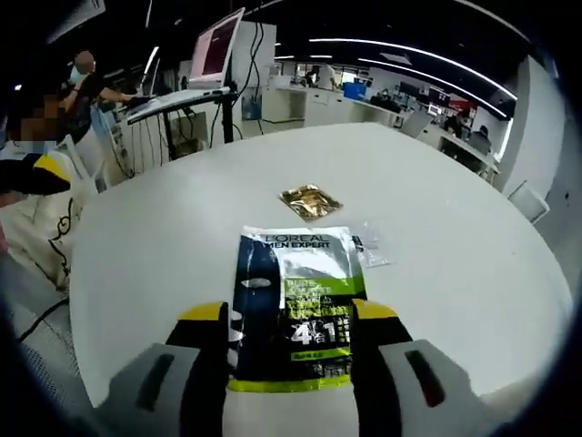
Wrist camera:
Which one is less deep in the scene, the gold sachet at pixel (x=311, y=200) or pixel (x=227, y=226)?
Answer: pixel (x=227, y=226)
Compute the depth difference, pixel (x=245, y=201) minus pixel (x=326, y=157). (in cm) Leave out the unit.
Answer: -13.1
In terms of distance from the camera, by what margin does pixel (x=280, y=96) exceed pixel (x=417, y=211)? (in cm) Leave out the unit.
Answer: 270.3
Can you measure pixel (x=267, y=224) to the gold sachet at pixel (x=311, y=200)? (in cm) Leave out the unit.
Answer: 7.3
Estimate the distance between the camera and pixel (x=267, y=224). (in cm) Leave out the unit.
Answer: 22.0
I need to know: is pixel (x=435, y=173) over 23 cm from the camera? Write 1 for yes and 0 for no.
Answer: 1
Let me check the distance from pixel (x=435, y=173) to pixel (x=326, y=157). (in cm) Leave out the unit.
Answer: 32.4
